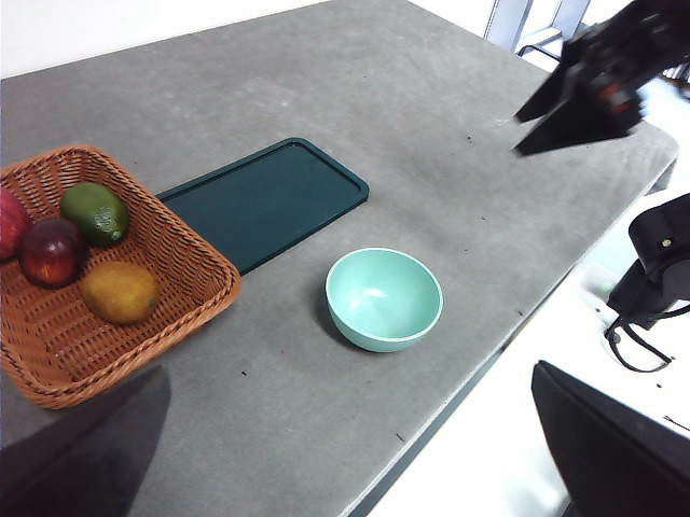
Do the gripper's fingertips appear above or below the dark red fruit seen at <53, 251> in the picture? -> Below
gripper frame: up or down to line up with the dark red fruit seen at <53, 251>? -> Down
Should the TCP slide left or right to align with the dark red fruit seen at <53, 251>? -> Left
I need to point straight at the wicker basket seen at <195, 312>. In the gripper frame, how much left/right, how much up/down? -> Left: 14.0 cm, down: 12.6 cm
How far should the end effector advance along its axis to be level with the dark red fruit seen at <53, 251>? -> 32.8 cm
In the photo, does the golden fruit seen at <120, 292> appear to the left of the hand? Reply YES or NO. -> YES
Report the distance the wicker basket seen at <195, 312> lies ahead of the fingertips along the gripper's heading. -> 28.5 cm
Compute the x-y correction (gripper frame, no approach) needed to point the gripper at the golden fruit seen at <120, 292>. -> Left: 21.2 cm, down: 11.3 cm
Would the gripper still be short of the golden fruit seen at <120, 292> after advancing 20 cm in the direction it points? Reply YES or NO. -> YES
